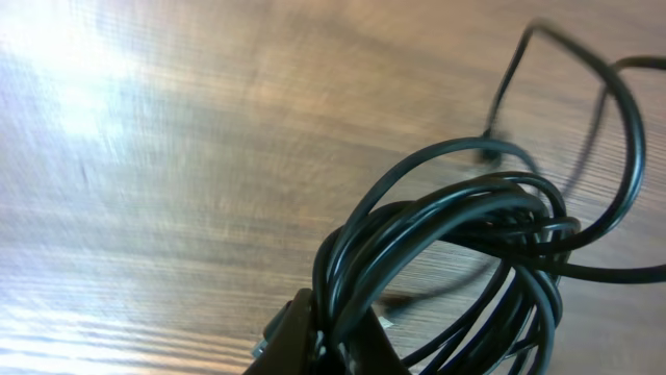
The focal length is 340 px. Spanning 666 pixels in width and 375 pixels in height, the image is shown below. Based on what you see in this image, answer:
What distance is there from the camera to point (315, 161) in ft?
0.613

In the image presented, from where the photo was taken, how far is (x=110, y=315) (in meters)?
0.172

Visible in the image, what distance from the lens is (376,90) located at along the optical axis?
19.0 centimetres

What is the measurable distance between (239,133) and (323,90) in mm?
51

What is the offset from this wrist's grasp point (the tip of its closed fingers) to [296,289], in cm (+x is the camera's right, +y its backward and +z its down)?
(-2.0, -9.4, 2.3)

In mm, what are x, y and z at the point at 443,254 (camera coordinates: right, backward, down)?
(67, -205, 40)

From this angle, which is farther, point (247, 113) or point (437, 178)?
point (437, 178)

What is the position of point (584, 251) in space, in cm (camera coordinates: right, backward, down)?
(16.9, -22.5, 4.2)

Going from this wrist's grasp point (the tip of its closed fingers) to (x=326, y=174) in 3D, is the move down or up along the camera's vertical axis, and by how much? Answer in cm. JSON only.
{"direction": "up", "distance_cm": 4.1}

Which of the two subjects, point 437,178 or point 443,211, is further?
point 437,178

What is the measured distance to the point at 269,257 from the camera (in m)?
0.185

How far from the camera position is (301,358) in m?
0.060

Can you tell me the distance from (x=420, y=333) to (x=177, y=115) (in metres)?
0.187

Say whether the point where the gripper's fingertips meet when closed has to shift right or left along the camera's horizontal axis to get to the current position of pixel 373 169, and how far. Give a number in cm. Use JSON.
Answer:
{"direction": "right", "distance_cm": 2.3}

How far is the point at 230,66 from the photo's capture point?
17.5 centimetres

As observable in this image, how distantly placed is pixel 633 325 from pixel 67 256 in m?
0.358

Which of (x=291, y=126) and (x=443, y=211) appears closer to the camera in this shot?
(x=443, y=211)

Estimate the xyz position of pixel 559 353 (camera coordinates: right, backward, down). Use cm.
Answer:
(15.4, -22.7, 11.2)

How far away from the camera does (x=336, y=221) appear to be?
7.52 inches

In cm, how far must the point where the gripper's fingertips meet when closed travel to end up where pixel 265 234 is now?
9.6

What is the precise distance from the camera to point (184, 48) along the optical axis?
0.559 ft

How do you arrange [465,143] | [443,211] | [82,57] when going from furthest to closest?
1. [465,143]
2. [82,57]
3. [443,211]

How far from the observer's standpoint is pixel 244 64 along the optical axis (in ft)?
0.578

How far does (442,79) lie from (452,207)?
118 mm

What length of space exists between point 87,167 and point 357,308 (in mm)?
158

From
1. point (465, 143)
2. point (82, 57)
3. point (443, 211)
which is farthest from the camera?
point (465, 143)

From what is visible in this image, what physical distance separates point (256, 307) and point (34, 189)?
0.124 metres
